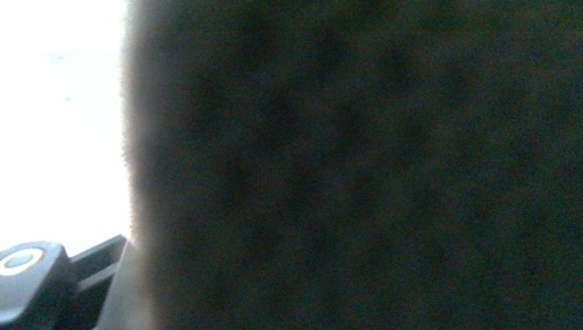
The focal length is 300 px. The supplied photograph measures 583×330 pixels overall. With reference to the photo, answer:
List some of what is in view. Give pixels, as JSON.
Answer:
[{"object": "cloth", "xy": [358, 165]}]

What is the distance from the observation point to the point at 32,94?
156mm

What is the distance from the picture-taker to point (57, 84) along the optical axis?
0.157m

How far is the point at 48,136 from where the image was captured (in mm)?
162

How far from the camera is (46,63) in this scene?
154mm

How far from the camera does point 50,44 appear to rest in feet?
0.497

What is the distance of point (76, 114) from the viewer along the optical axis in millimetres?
162

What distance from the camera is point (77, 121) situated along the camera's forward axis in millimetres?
162

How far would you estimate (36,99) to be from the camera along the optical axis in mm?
157
